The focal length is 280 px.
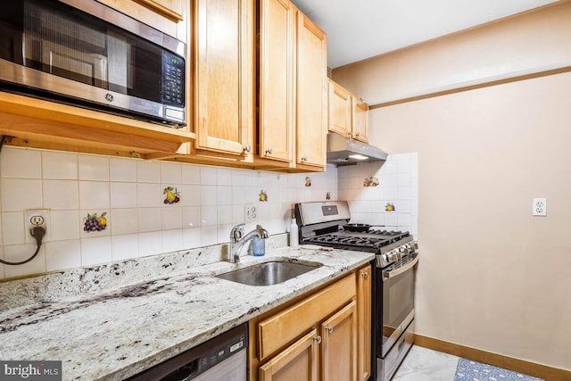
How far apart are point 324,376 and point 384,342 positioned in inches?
27.4

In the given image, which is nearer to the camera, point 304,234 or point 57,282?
point 57,282

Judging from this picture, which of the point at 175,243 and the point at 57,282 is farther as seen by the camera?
the point at 175,243

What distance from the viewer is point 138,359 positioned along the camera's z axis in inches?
26.0

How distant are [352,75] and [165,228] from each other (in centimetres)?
219

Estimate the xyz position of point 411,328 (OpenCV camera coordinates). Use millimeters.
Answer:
(1055, 1156, 2365)

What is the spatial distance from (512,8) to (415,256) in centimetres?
186

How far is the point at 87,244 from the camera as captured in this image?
3.72 ft

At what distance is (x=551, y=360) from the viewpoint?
6.39 ft

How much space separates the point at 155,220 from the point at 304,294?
781 mm

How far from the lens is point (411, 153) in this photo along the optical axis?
8.11 ft

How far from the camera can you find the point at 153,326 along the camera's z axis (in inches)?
32.6

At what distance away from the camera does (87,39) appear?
80 cm

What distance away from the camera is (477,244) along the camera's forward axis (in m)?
2.19

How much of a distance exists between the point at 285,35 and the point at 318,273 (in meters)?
1.33

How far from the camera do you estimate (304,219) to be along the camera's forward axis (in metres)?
2.18

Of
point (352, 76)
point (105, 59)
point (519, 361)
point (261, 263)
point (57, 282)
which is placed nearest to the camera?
point (105, 59)

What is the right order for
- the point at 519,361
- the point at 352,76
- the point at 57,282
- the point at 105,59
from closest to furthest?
1. the point at 105,59
2. the point at 57,282
3. the point at 519,361
4. the point at 352,76

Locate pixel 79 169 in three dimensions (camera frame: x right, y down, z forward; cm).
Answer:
(-81, -8, 111)

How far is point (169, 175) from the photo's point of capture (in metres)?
1.41

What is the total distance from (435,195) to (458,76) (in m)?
0.94

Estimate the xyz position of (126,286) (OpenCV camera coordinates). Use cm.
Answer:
(-67, 40, 119)

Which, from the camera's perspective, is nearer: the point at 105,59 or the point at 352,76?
the point at 105,59
